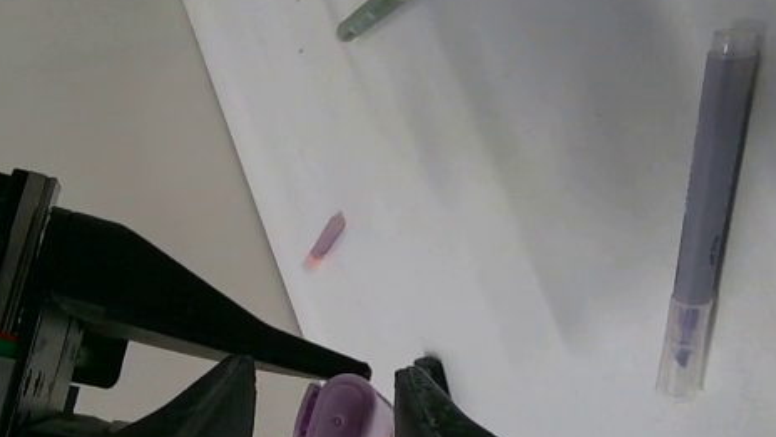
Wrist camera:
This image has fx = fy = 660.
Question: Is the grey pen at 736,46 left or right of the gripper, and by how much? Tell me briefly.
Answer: About 106 millimetres to the right, I think.

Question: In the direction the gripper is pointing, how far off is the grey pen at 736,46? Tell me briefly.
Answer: 76 millimetres more.

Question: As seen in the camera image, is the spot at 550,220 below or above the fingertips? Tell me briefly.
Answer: The spot at 550,220 appears above the fingertips in the camera image.

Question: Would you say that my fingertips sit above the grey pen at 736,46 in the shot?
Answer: No.

